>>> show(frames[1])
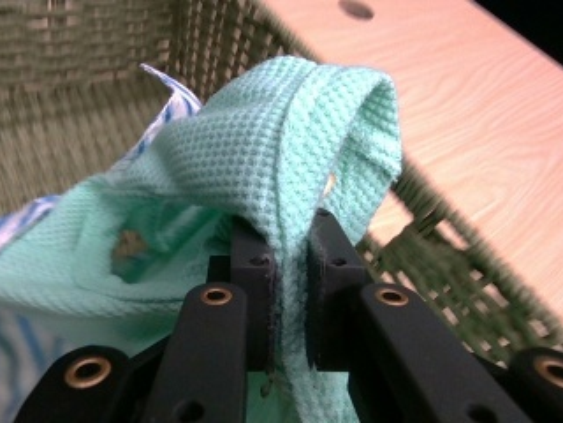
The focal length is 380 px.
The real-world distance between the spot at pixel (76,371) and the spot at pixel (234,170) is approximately 5 centimeters.
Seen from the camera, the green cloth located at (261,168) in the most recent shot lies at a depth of 9 centimeters.
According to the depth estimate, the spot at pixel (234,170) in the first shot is 9 centimeters from the camera.
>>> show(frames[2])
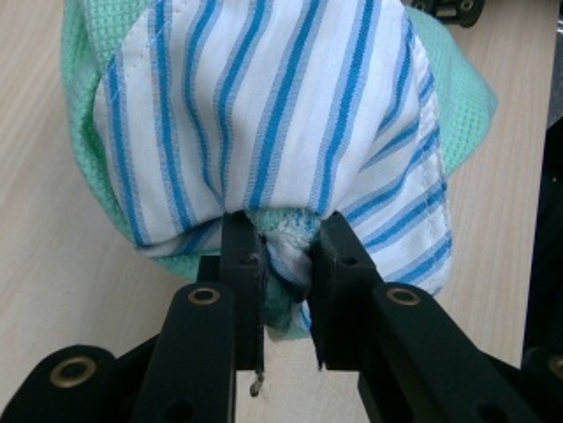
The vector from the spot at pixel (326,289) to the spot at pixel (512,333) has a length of 19 centimeters.
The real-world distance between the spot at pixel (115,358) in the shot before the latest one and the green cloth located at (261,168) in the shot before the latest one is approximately 5 centimeters.
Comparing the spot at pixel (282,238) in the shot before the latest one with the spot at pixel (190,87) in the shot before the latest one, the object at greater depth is the spot at pixel (190,87) in the shot before the latest one.
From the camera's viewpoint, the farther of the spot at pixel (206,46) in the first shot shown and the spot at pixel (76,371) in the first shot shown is the spot at pixel (206,46) in the first shot shown.
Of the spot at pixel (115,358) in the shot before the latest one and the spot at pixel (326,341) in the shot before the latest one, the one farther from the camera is the spot at pixel (326,341) in the shot before the latest one.
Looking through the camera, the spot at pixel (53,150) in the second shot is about 19 centimeters away.
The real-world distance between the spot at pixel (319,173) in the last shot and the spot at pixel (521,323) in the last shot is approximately 20 centimeters.
